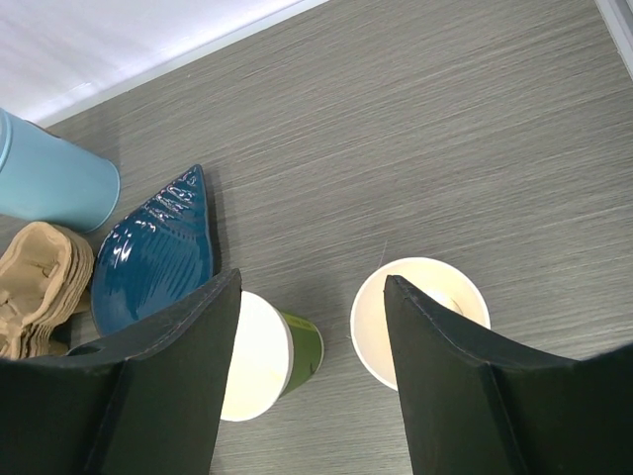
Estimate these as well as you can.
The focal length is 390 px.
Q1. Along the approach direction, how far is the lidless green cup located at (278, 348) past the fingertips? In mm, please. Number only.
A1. 27

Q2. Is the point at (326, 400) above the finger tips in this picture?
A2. no

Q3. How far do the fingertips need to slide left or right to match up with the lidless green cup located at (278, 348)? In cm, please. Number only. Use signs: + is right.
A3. -2.4

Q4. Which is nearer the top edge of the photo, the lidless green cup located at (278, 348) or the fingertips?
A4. the fingertips

